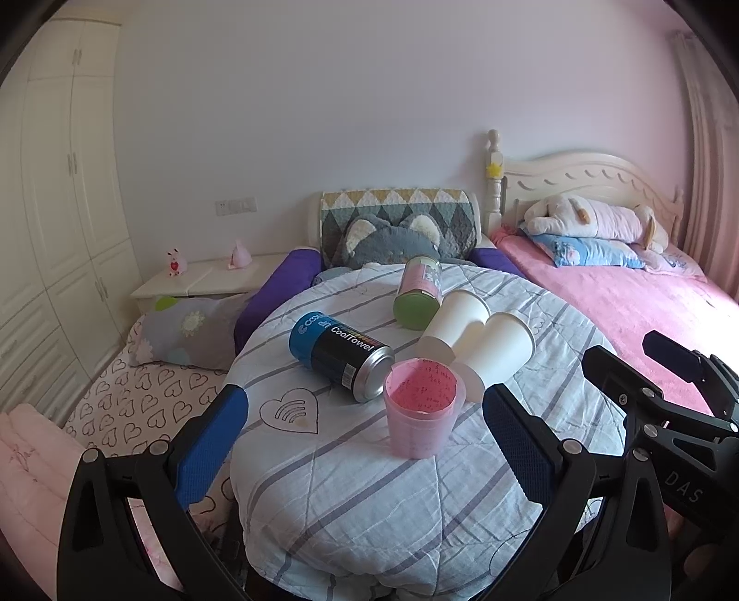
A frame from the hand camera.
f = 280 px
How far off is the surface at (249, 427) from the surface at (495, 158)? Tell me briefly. Around 1361 millimetres.
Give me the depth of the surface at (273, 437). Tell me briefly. 250 millimetres or so.
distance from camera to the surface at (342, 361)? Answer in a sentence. That's 275 millimetres.
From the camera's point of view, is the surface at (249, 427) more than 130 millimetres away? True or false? True.
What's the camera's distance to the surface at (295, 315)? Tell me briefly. About 453 millimetres from the camera.
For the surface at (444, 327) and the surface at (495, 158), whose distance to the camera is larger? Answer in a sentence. I'd go with the surface at (495, 158).
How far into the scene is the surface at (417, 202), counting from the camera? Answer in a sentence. I'd say 1152 millimetres.
